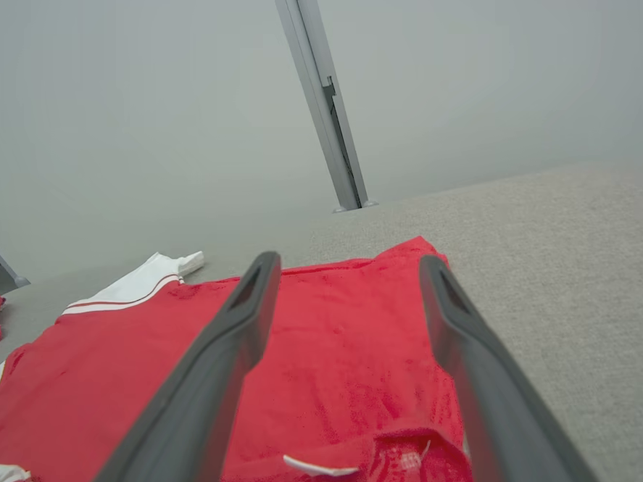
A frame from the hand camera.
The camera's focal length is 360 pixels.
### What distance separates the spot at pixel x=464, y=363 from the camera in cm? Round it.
The camera is 7 cm from the spot at pixel x=464, y=363.

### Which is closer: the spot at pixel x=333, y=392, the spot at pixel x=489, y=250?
The spot at pixel x=333, y=392, it seems.

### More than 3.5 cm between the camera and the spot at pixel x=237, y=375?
Yep.

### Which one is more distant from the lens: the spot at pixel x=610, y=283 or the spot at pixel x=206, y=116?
My answer is the spot at pixel x=206, y=116.

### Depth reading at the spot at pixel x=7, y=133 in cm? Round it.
Its depth is about 82 cm.

